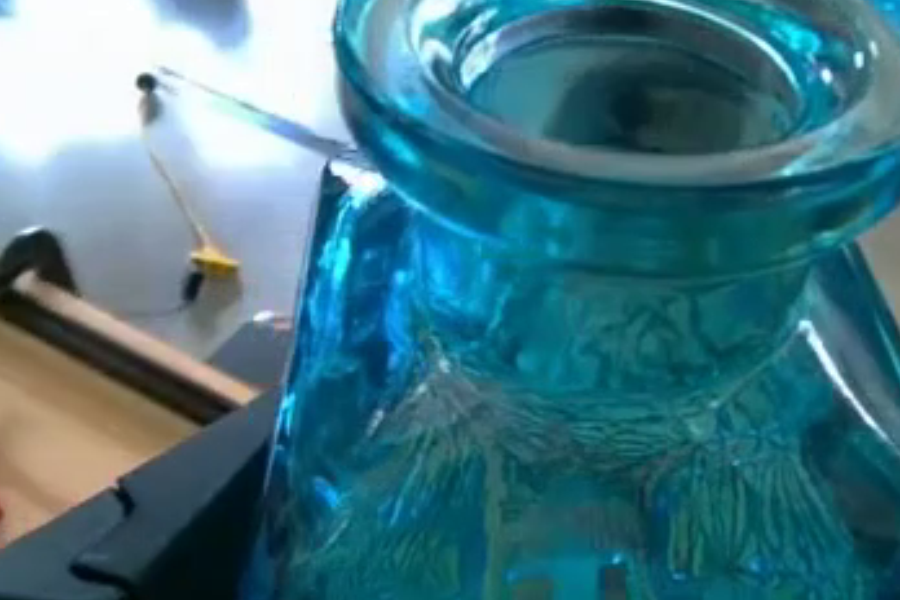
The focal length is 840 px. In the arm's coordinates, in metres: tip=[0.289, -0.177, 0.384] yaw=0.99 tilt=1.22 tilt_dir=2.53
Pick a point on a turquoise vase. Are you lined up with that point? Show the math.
Turquoise vase: at (624, 324)
Spot straight below the gripper: (579, 411)
Offset right in the image ≈ -0.002 m
Offset up in the image ≈ -0.021 m, after correcting for the viewing angle (in raw pixels, the point is above the landing spot)
Image right, in the arm's axes = (cos(yaw), sin(yaw)) = (cos(0.99), sin(0.99)) = (0.549, 0.836)
Image up, in the arm's axes = (-sin(yaw), cos(yaw)) = (-0.836, 0.549)
Move = offset right × image right + offset up × image up = -0.002 × (0.549, 0.836) + (-0.021) × (-0.836, 0.549) = (0.016, -0.013) m
Target = tip + move = (0.289, -0.177) + (0.016, -0.013) = (0.305, -0.190) m
Distance to move = √(0.016² + (-0.013)²) = 0.021 m
Lined up (within 0.02 m)? 0.021 ≥ 0.02, so no
